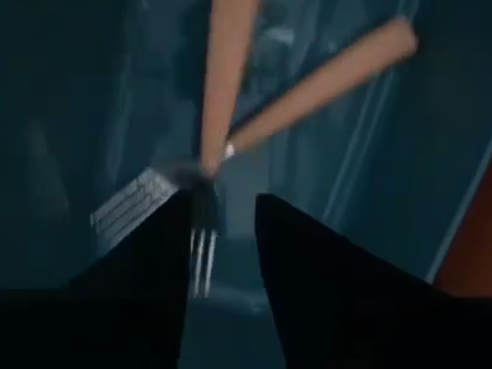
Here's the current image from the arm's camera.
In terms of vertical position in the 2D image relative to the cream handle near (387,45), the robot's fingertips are further down.
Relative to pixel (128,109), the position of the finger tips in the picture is lower.
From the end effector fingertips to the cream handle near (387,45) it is 16.2 centimetres.
